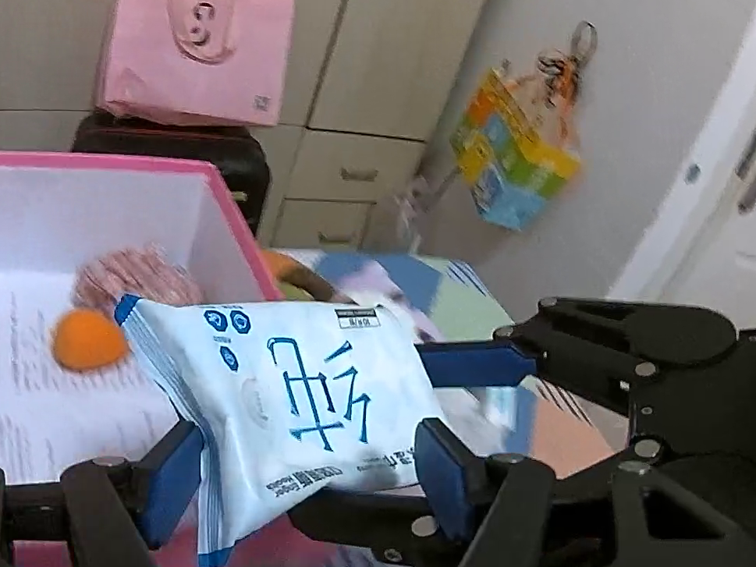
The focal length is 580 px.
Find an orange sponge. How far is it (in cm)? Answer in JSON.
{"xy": [88, 341], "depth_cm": 36.8}
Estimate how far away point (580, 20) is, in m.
0.97
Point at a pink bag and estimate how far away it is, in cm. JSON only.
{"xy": [196, 50], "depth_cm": 93.7}
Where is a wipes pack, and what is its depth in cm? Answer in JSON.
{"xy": [300, 398], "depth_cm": 17.0}
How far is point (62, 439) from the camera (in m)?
0.33
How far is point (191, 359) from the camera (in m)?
0.15
